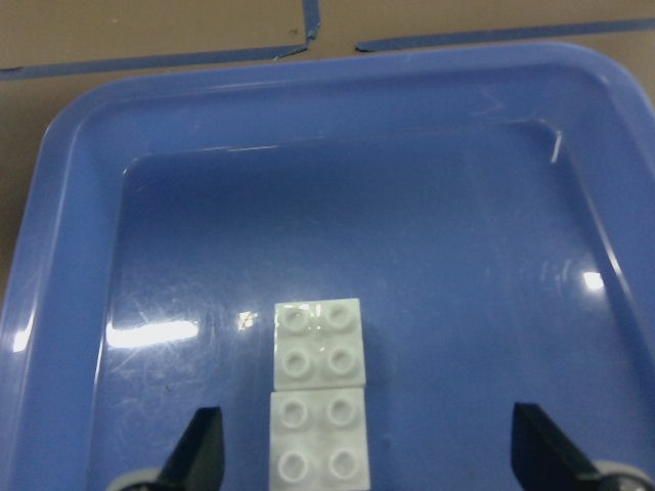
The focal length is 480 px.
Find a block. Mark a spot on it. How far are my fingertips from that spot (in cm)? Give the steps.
Where the fingertips would meet: pixel (364, 416), depth ≈ 16.0 cm
Block: pixel (319, 447), depth ≈ 15.5 cm
Ahead = object depth - fingertip depth = 15.5 - 16.0 = -0.5 cm
Right of the fingertips ≈ -1.5 cm
Down from the fingertips ≈ 0.8 cm
Straight-line distance = sqrt(ahead^2 + right^2 + down^2) = sqrt((-0.5)^2 + (-1.5)^2 + 0.8^2) = 1.8 cm
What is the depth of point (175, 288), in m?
0.204
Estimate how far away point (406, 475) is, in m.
0.169
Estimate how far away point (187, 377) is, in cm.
18.6
